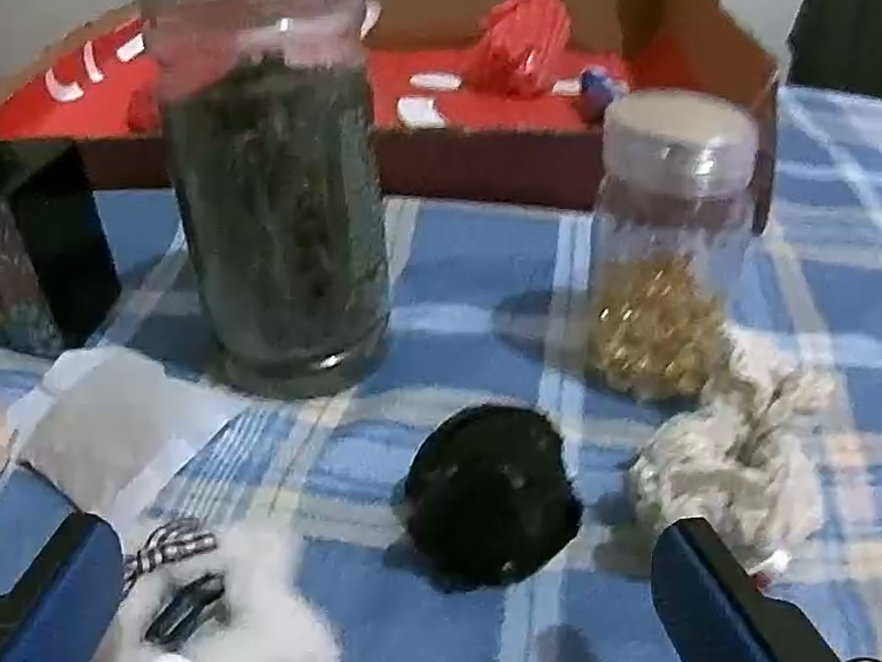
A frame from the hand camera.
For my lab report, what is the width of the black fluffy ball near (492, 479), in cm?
3.6 centimetres, roughly.
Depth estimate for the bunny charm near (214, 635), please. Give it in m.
0.132 metres or so.
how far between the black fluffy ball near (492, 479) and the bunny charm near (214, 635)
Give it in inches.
The distance is about 2.5 inches.
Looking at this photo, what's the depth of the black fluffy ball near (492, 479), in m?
Around 0.140 metres.
